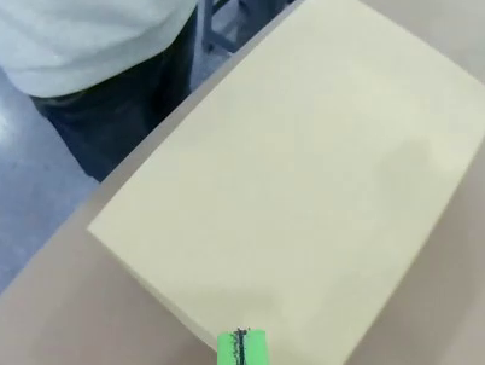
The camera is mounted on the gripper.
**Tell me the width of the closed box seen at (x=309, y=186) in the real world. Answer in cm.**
21.4 cm.

